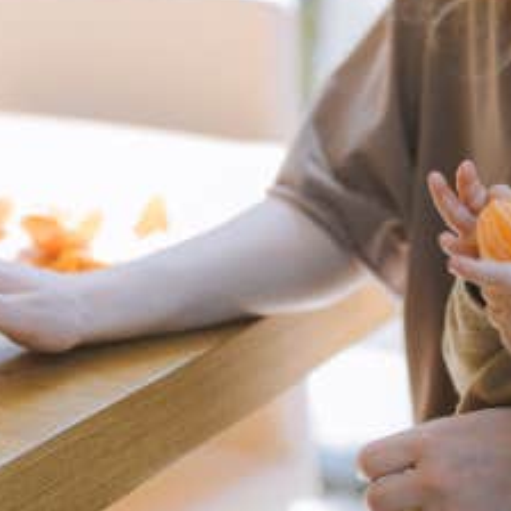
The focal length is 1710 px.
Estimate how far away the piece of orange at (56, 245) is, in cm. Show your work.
Opposite edges: (20, 225), (102, 225)
Real size ≈ 7.2 cm
Apparent size = 102 - 20 = 82 px
Depth = focal length · real size / apparent size = 1710 · 7.2 / 82 = 150.1 cm
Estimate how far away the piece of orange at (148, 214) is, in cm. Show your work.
Opposite edges: (151, 196), (151, 237)
Real size ≈ 3.9 cm
Apparent size = 237 - 196 = 41 px
Depth = focal length · real size / apparent size = 1710 · 3.9 / 41 = 162.7 cm
